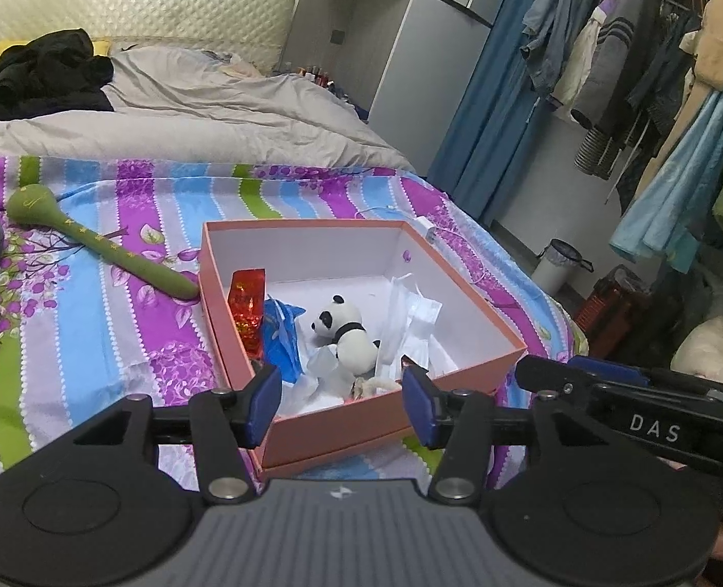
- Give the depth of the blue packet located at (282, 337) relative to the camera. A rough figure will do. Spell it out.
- Forty-four centimetres.
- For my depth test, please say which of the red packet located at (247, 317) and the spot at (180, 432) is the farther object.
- The red packet located at (247, 317).
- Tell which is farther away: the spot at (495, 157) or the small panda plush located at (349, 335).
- The spot at (495, 157).
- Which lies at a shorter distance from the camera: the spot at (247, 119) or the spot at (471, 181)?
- The spot at (247, 119).
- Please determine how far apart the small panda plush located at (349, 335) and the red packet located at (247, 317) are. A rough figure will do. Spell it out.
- Thirteen centimetres.
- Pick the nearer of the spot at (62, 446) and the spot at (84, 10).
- The spot at (62, 446).
